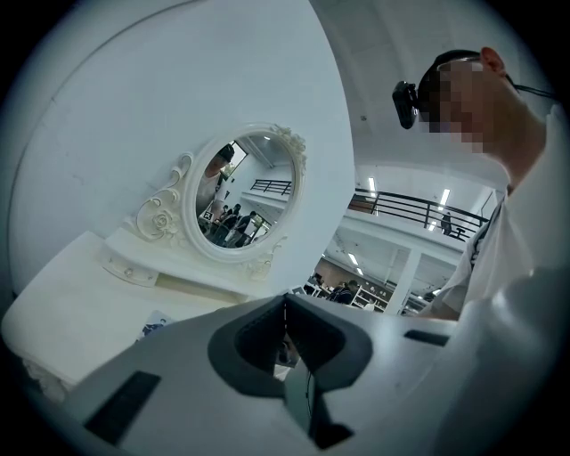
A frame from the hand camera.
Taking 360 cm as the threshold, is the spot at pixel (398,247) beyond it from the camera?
no
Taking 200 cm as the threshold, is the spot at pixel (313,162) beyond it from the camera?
no
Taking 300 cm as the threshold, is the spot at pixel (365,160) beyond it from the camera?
yes
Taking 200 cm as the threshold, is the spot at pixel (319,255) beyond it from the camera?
no
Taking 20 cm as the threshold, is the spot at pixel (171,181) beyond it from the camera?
yes
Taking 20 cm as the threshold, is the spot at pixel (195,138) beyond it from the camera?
yes
